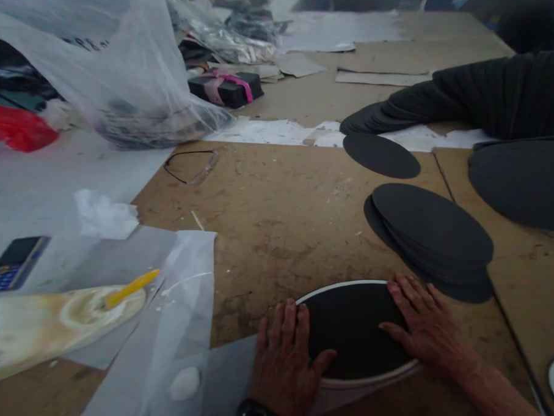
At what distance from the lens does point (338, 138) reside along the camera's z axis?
1.695 feet

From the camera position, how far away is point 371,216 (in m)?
0.368

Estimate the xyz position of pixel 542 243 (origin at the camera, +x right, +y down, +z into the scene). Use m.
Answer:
(0.505, 0.094, 0.269)

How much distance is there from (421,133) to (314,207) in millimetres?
444

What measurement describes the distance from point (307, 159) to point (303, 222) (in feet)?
0.758

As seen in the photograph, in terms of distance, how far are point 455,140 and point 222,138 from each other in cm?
66.7

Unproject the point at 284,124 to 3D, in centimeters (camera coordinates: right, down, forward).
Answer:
(2.5, -34.1, 59.0)

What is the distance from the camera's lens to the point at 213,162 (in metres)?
0.527

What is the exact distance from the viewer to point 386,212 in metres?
0.342

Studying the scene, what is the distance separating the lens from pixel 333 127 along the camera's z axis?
547 millimetres

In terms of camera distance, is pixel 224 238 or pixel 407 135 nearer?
pixel 224 238

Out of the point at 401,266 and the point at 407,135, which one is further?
the point at 407,135

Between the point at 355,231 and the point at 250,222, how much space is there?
22.0 cm

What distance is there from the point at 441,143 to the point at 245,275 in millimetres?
646

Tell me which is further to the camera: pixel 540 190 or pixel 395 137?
pixel 395 137

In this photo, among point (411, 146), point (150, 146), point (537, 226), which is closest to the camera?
point (537, 226)

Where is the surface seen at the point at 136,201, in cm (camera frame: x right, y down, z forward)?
(-31.0, -2.0, 51.5)

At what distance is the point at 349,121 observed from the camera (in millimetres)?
532

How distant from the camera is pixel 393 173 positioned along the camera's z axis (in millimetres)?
416

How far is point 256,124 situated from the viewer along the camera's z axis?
0.613 meters

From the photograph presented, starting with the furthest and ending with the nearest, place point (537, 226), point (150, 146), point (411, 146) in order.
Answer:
1. point (150, 146)
2. point (411, 146)
3. point (537, 226)

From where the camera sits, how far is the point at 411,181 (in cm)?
39.2

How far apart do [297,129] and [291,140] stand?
6.5 cm
